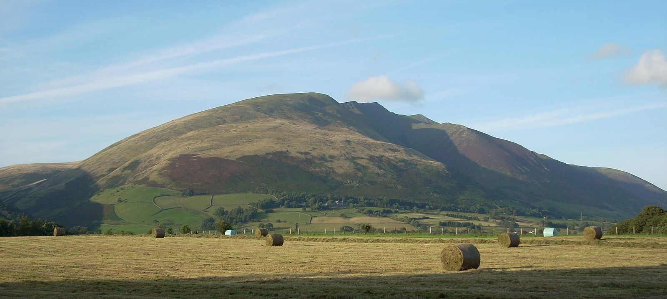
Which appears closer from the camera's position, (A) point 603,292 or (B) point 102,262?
(A) point 603,292

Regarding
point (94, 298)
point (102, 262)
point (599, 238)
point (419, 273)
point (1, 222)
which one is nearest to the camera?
point (94, 298)

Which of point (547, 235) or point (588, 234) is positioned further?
point (547, 235)

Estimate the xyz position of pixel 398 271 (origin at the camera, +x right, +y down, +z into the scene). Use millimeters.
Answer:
(2916, 5467, 25203)

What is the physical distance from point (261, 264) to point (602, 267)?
16.2 meters

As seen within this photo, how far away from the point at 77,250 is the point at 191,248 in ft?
25.0

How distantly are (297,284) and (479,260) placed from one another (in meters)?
10.5

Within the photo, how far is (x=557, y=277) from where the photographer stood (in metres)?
22.0

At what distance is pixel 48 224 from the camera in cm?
7138

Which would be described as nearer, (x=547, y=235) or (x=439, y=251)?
(x=439, y=251)

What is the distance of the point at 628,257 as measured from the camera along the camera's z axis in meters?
30.4

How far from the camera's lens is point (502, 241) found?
40.7 metres

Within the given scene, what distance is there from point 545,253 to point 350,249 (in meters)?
13.0

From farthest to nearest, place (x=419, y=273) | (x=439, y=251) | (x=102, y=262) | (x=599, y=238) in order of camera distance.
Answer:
(x=599, y=238), (x=439, y=251), (x=102, y=262), (x=419, y=273)

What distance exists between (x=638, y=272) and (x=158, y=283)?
64.6 ft

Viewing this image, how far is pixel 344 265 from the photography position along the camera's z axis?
27609 millimetres

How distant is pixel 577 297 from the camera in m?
17.3

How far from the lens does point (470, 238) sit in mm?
51062

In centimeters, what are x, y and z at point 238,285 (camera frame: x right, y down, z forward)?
(-349, 499, 2061)

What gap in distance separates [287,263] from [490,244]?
21.2 metres

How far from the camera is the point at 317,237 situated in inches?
2328

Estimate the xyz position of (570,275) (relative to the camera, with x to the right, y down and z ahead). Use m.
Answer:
(9.61, 5.11, 22.69)

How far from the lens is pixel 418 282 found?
21250 millimetres
